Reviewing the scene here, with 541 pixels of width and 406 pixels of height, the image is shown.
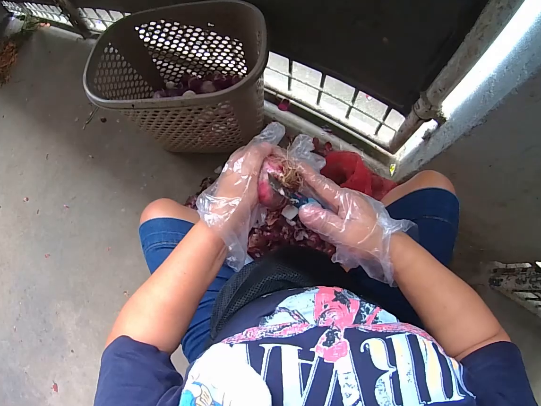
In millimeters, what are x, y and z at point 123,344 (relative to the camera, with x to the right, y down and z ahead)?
(-151, 149, 250)

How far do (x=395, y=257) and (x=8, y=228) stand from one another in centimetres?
143.1

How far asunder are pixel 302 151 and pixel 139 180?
766mm

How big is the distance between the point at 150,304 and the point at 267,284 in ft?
0.556

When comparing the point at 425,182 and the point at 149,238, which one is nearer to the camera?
the point at 425,182

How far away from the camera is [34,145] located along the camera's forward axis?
3.182 ft

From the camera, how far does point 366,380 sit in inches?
7.18

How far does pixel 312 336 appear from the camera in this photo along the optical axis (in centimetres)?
23.6

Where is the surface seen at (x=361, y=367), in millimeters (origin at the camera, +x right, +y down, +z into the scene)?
(75, 128, 195)

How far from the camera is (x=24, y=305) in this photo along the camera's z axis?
0.830 meters

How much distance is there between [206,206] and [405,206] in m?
0.313

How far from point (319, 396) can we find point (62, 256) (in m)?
1.071

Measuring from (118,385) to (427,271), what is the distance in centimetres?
32.9

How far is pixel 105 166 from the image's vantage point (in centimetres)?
93.8

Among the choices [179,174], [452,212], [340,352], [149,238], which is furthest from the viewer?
[179,174]

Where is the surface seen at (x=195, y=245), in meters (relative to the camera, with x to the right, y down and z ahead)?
(-0.077, 0.043, 0.291)

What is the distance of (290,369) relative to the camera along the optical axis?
20.2cm

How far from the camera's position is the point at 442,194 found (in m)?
0.399

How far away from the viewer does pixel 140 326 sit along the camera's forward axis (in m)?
0.266

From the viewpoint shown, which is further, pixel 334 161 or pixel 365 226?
pixel 334 161

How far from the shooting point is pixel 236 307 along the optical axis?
37.6 centimetres

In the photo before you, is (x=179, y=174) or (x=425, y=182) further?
(x=179, y=174)

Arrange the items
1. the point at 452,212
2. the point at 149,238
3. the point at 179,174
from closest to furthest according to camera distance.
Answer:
the point at 452,212
the point at 149,238
the point at 179,174
